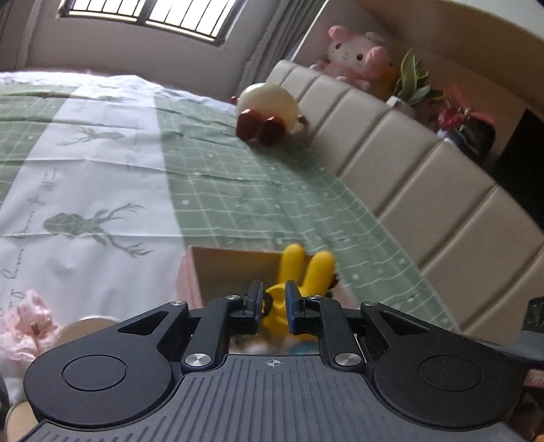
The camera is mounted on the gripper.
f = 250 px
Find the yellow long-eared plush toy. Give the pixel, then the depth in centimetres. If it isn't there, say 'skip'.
column 299, row 272, 29.3 cm
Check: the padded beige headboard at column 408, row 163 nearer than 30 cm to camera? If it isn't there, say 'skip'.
No
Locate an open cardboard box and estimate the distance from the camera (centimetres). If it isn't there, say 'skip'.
column 231, row 269, 28.8 cm
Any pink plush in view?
Yes
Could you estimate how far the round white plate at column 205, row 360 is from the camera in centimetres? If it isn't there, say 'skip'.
skip
